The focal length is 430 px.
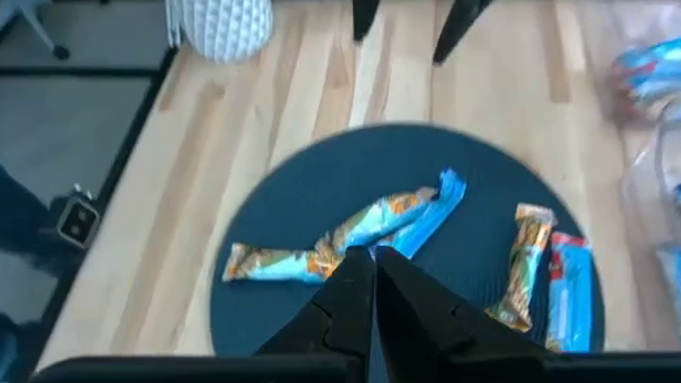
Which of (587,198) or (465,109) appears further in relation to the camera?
(465,109)

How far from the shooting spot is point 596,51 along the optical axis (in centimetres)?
54.1

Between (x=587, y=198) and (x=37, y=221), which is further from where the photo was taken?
(x=37, y=221)

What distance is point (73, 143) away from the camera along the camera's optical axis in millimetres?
1700

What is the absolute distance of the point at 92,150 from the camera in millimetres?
1665

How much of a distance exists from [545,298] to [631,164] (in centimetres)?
19.0

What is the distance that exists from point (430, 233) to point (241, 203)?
8.45 inches

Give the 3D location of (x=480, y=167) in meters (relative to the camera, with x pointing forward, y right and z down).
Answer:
(0.471, 0.155, -0.026)

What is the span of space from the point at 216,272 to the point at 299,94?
0.254m

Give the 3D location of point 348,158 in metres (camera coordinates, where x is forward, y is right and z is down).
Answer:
(0.499, 0.009, -0.038)

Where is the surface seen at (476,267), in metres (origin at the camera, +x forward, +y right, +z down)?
(0.415, 0.133, 0.074)

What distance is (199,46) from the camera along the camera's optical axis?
59.3 centimetres

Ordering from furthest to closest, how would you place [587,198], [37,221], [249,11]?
[37,221] > [249,11] > [587,198]

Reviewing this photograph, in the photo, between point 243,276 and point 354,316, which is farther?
point 243,276

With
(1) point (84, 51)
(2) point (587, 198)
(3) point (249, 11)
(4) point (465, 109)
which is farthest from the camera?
(1) point (84, 51)

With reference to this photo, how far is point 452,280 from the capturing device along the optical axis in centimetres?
41.2

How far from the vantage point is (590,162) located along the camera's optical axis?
464 millimetres

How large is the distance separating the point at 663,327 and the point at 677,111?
24.2cm

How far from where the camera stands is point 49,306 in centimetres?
45.0

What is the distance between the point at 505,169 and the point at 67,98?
77.67 inches

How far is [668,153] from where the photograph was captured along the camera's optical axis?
18.03 inches

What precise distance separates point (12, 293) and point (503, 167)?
1.554 m

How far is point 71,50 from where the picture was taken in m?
2.005
